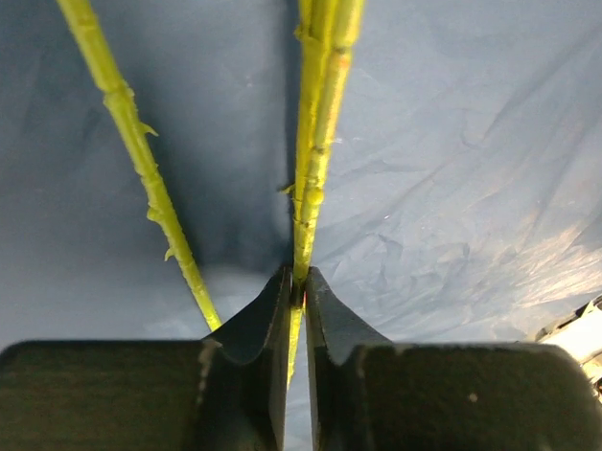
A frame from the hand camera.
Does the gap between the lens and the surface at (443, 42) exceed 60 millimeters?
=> Yes
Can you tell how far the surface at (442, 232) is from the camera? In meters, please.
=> About 0.166 meters
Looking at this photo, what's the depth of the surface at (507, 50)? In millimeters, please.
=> About 105 millimeters
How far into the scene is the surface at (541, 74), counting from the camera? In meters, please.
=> About 0.116 meters
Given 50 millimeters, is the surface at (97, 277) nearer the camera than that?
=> No
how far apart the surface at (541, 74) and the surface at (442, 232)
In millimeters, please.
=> About 72 millimeters
